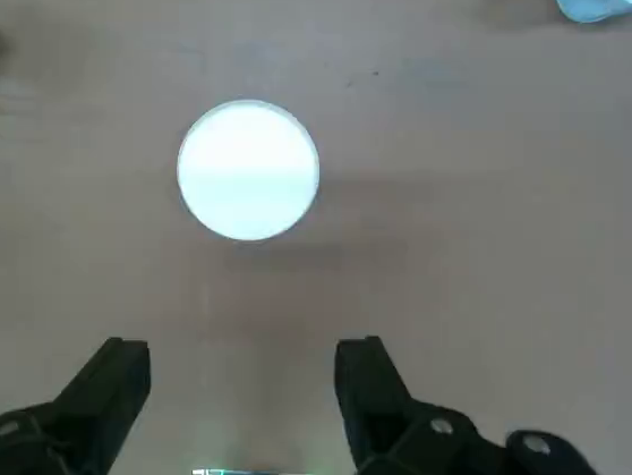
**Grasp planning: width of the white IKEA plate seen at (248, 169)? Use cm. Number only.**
17.6

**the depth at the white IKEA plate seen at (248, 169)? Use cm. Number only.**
54.1

